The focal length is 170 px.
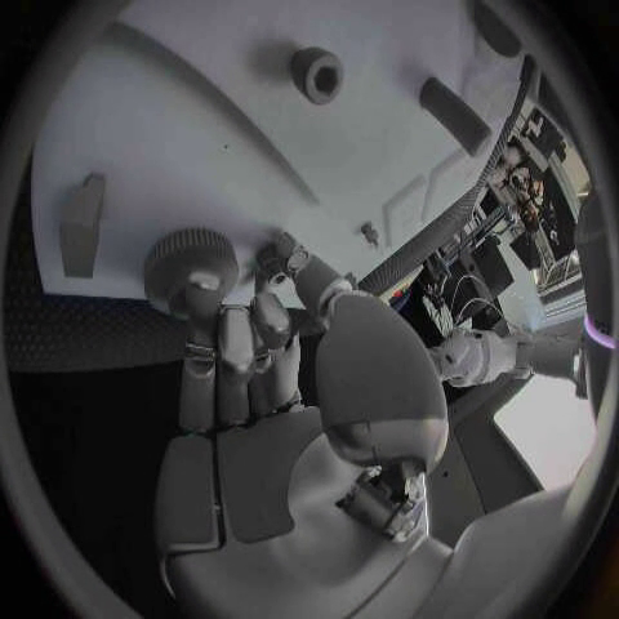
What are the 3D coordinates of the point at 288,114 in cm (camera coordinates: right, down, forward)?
(-0.6, -5.6, 4.7)

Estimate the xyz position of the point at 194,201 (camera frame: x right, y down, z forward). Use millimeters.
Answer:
(-52, -40, 66)

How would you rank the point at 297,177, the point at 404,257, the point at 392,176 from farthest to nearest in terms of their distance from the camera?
the point at 404,257 → the point at 392,176 → the point at 297,177

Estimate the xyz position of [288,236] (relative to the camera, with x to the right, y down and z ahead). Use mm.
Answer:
(-11, -38, 111)

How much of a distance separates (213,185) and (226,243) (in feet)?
0.10

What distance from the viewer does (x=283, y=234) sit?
0.376 feet

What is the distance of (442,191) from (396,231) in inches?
3.36

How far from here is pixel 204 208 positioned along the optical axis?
0.236ft

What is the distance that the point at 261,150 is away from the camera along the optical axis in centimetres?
6.4

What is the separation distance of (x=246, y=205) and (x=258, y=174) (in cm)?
1.6

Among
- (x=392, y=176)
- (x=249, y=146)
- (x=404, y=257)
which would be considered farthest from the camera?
(x=404, y=257)

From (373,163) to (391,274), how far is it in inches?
15.78

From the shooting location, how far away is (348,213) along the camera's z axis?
132 mm

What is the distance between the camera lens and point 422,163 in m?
0.11

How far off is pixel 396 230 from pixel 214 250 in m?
0.21

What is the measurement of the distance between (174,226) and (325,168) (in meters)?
0.08

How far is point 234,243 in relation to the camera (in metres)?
0.10

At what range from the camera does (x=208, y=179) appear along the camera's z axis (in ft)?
0.20

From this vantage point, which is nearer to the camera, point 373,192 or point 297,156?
point 297,156

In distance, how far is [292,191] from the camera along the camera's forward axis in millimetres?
92

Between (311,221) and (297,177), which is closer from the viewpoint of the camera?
(297,177)

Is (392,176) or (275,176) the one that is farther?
(392,176)

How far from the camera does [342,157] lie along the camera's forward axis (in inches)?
3.01
